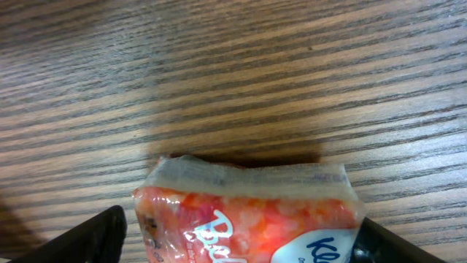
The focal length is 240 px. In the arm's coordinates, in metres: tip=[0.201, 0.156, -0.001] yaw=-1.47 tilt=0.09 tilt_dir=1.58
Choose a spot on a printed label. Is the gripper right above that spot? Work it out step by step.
Printed label: at (322, 245)
Going straight down, the gripper lands at: (230, 218)
Offset right in the image ~ 0.029 m
Offset up in the image ~ 0.011 m, after correcting for the viewing angle (in raw pixels, the point is below the landing spot)
Image right, in the arm's axes = (cos(yaw), sin(yaw)) = (cos(-1.47), sin(-1.47)) = (0.101, -0.995)
Image up, in the arm's axes = (-sin(yaw), cos(yaw)) = (0.995, 0.101)
Move = offset right * image right + offset up * image up = 0.029 * (0.101, -0.995) + 0.011 * (0.995, 0.101) = (0.014, -0.028) m
Target = tip + move = (0.201, 0.156) + (0.014, -0.028) = (0.215, 0.128) m
Distance to move = sqrt(0.014**2 + (-0.028)**2) = 0.031 m
Lined up (within 0.02 m)? 0.031 >= 0.02, so no
